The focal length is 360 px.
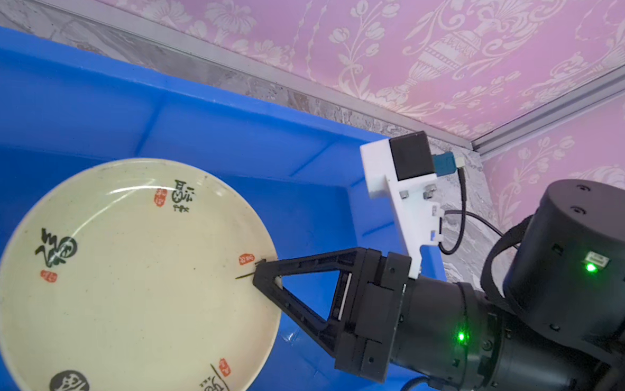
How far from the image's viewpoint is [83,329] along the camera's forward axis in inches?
7.60

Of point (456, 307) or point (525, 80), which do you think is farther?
point (525, 80)

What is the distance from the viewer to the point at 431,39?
18.44 inches

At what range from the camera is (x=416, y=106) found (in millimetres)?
616

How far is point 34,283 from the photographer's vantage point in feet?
0.600

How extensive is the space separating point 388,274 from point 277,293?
8.5 centimetres

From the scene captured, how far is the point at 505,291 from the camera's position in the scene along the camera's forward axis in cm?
18.7

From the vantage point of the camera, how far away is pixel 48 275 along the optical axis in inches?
7.43

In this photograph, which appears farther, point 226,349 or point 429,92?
point 429,92

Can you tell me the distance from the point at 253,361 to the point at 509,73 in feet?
1.856

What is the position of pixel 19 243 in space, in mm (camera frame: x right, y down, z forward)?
(-142, 23, 178)

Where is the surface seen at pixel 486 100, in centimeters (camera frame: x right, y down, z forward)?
(30.7, -15.3, 63.3)

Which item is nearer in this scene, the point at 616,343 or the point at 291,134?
the point at 616,343

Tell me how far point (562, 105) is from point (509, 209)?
0.205 m

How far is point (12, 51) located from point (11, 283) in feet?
0.348

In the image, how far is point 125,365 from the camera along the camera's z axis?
199 millimetres

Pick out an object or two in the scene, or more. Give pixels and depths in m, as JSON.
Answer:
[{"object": "cream calligraphy plate", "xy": [137, 298], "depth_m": 0.213}]

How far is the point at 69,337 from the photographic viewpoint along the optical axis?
0.188m
